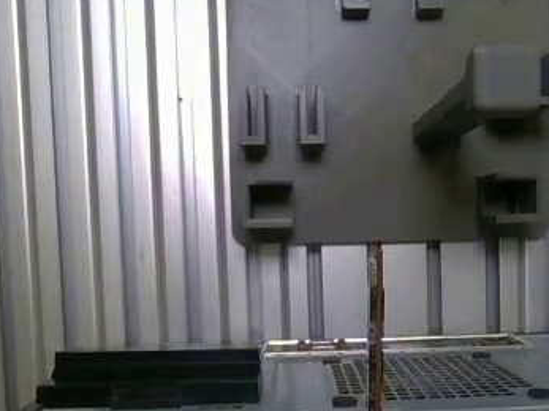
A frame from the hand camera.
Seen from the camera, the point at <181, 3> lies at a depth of 41.7 centimetres.
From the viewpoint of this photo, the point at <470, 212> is 39.8 centimetres away.
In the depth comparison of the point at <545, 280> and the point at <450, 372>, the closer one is the point at <450, 372>.
